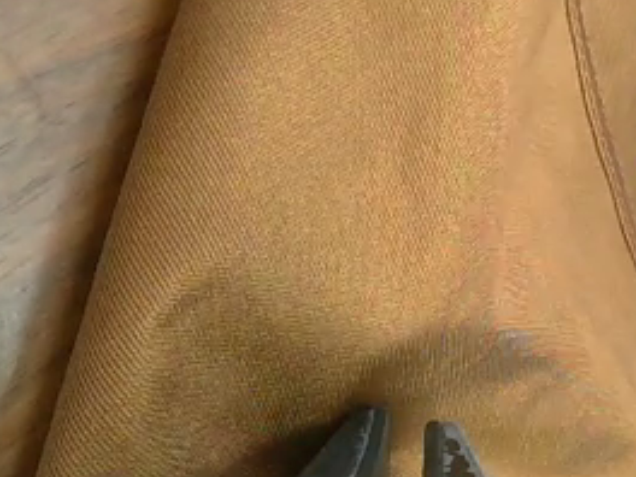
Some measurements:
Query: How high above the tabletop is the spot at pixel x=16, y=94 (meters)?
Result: 0.000m
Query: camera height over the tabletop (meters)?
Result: 0.114m
